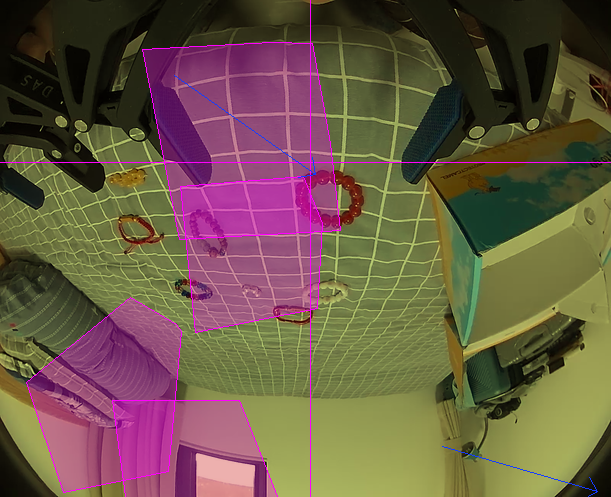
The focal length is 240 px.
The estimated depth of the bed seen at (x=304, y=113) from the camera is 0.177m.
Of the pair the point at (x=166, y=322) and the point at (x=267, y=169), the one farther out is the point at (x=166, y=322).
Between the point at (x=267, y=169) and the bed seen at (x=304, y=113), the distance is 0.067m.
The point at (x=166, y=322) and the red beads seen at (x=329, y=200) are 0.571m apart.
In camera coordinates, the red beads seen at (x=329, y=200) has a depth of 0.250m.
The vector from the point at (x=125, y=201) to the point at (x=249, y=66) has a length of 0.236m.
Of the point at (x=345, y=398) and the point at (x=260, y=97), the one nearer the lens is the point at (x=260, y=97).
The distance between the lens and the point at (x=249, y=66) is 0.145m.
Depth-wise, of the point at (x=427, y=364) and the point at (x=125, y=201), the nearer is the point at (x=125, y=201).
